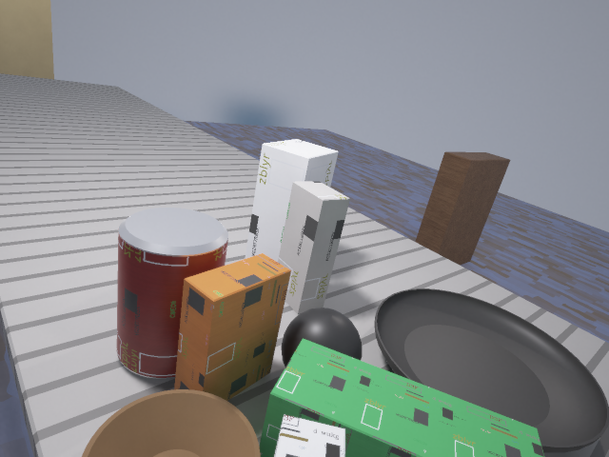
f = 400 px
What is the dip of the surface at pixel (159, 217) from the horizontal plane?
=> 0°
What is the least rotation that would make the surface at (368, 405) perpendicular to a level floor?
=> 90°
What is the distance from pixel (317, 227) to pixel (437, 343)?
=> 17.1 centimetres
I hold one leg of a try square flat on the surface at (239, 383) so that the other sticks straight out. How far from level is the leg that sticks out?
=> 0°
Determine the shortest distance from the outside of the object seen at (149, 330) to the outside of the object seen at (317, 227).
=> 9.3 centimetres
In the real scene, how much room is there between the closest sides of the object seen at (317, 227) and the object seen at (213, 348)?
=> 8.0 centimetres
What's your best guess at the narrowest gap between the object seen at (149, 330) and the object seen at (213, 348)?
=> 0.6 centimetres
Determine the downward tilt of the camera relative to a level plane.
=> 22°
